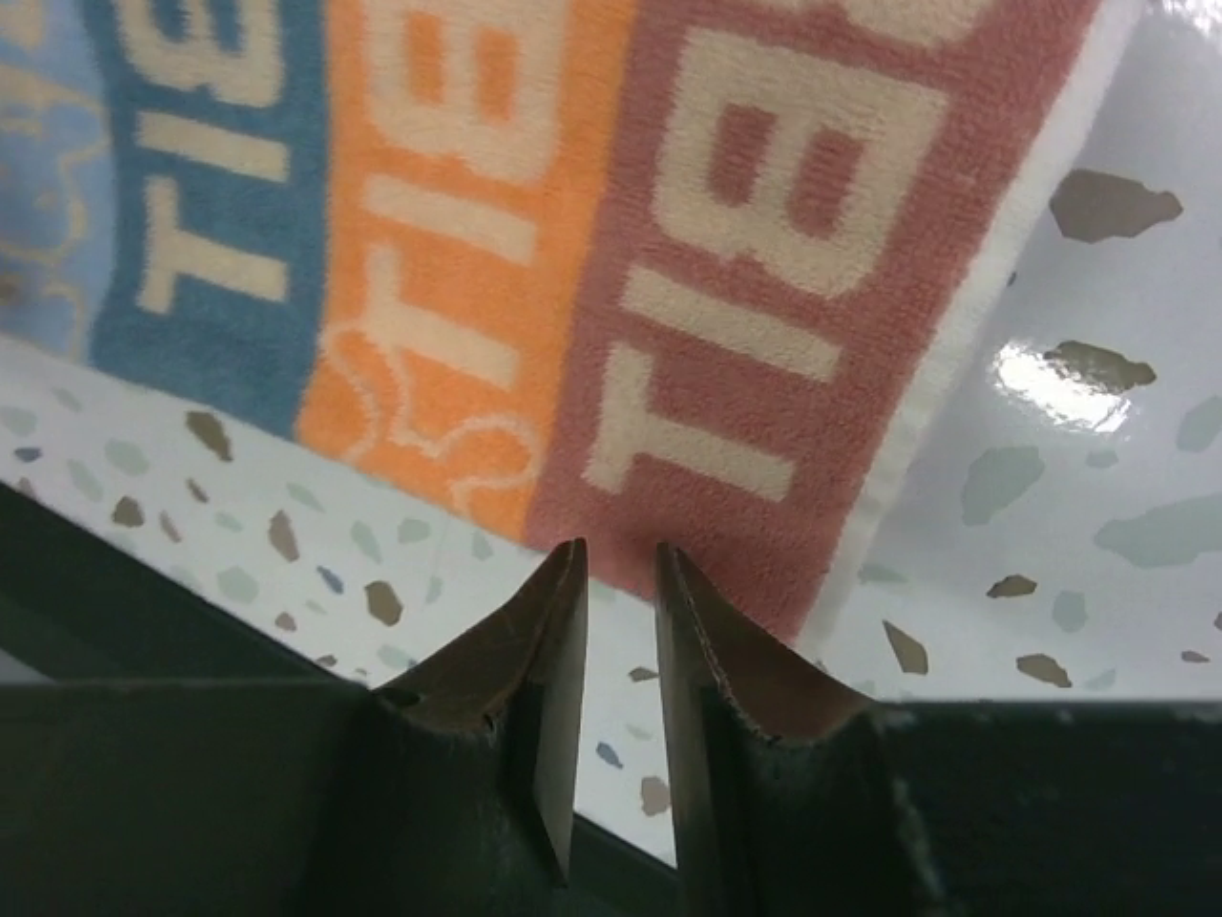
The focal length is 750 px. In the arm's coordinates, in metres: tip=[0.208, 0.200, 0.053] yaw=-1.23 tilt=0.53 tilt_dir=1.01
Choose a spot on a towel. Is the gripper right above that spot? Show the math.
Towel: at (631, 276)
Spot straight below the gripper: (646, 519)
Offset right in the image ≈ -0.004 m
Offset up in the image ≈ 0.052 m
Image right, in the arm's axes = (cos(yaw), sin(yaw)) = (cos(-1.23), sin(-1.23)) = (0.334, -0.942)
Image up, in the arm's axes = (-sin(yaw), cos(yaw)) = (0.942, 0.334)
Move = offset right × image right + offset up × image up = -0.004 × (0.334, -0.942) + 0.052 × (0.942, 0.334) = (0.048, 0.021) m
Target = tip + move = (0.208, 0.200) + (0.048, 0.021) = (0.256, 0.221) m
Distance to move = √(0.048² + 0.021²) = 0.052 m
Lined up (within 0.02 m)? 0.052 ≥ 0.02, so no
